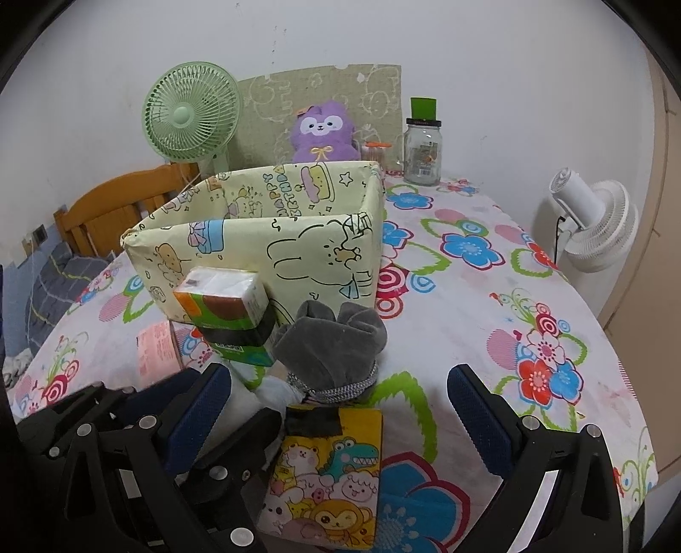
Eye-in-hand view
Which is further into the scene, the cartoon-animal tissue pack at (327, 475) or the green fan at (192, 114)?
The green fan.

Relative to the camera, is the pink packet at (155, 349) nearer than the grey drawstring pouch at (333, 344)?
no

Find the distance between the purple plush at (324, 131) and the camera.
Roughly 46.6 cm from the viewpoint.

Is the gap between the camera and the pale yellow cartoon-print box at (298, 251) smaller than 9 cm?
no

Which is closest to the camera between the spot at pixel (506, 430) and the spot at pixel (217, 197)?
I'd say the spot at pixel (506, 430).

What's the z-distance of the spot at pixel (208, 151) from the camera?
About 41.4 cm from the camera.

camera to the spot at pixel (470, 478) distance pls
10.2 cm from the camera.

